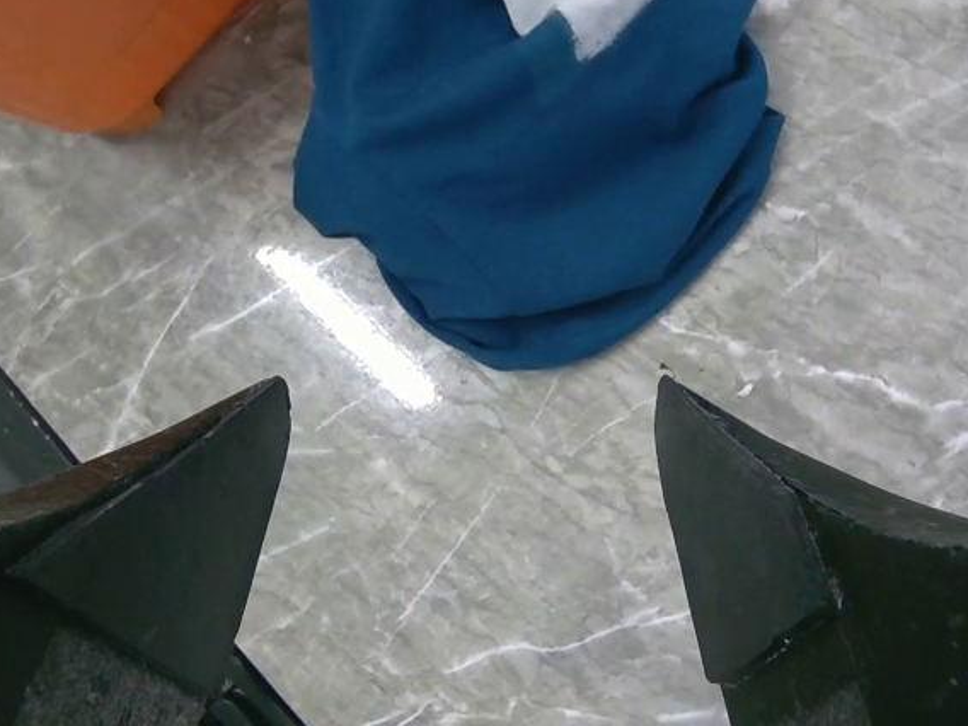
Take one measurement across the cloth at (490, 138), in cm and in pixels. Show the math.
True span ≈ 21.2 cm
Opposite edges: (302, 138), (776, 138)
Span in the image = 776 − 302 = 474 px
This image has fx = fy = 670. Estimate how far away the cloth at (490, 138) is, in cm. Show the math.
Depth = focal length × true span ÷ span in the image = 670 × 21.2 ÷ 474 = 30.0 cm
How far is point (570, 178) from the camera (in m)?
0.285
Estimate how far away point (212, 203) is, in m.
0.381
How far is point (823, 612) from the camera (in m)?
0.072
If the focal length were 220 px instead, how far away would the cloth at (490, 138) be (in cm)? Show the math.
Depth = focal length × true span ÷ span in the image = 220 × 21.2 ÷ 474 = 9.8 cm
